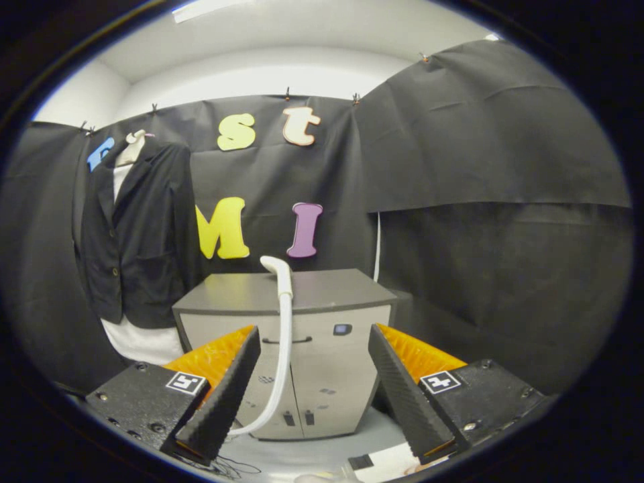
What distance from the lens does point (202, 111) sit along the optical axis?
0.834 m

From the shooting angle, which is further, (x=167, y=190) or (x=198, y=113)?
(x=198, y=113)

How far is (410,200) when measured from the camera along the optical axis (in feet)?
2.318

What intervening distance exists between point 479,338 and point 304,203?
3.208 feet

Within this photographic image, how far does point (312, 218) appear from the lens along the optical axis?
1.055 metres

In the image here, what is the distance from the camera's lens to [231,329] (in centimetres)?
41.0

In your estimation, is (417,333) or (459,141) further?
(417,333)

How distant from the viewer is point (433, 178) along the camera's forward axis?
0.594 meters

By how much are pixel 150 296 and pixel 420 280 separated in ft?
2.965

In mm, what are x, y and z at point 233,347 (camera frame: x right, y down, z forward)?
(-53, 73, 107)

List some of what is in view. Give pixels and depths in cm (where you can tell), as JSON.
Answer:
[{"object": "dark blazer", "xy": [140, 235], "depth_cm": 43.2}, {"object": "garment steamer", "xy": [278, 269], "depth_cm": 56.8}, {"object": "dress form", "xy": [133, 144]}, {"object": "thin white cord", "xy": [378, 245]}, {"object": "white shirt", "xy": [144, 342]}, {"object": "floor", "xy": [311, 456]}]

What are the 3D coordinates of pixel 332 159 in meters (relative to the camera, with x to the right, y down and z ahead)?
(0.054, -0.470, 1.016)

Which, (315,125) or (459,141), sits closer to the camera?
(459,141)

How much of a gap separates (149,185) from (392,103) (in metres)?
0.962

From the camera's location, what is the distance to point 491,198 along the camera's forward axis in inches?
16.53

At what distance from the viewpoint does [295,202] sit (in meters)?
1.020

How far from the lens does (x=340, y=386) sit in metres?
0.499

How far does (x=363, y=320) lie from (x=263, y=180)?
81.8cm
